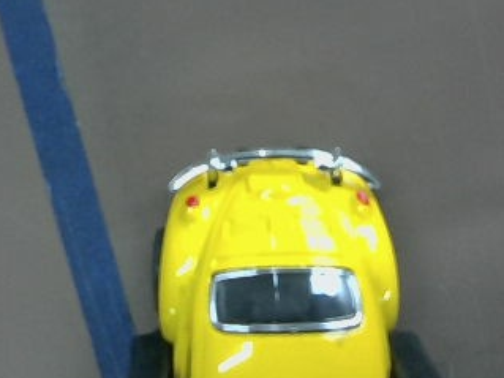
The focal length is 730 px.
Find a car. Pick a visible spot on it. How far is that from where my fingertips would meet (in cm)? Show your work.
Where the fingertips would meet: at (275, 375), depth ≈ 16.0 cm
Car: at (278, 293), depth ≈ 13.5 cm
Forward = object depth - fingertip depth = 13.5 - 16.0 = -2.5 cm
Right of the fingertips ≈ -0.1 cm
Down from the fingertips ≈ -2.4 cm
Total distance = sqrt(forward^2 + right^2 + down^2) = sqrt((-2.5)^2 + (-0.1)^2 + (-2.4)^2) = 3.5 cm
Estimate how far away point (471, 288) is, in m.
0.164
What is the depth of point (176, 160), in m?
0.160
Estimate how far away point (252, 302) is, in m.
0.134
